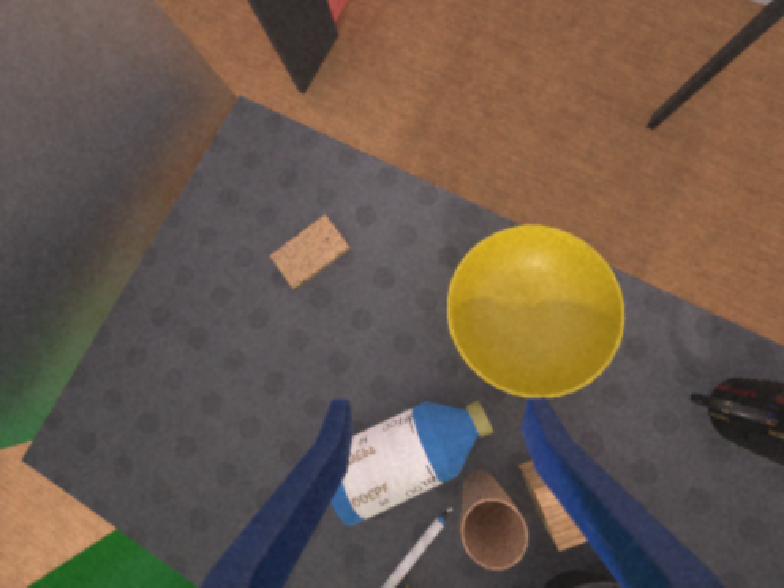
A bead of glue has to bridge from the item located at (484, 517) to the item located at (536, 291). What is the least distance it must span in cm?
8.3
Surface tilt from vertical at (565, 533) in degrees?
90
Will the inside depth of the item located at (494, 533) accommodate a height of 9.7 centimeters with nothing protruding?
No.
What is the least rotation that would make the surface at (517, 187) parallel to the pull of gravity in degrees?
90
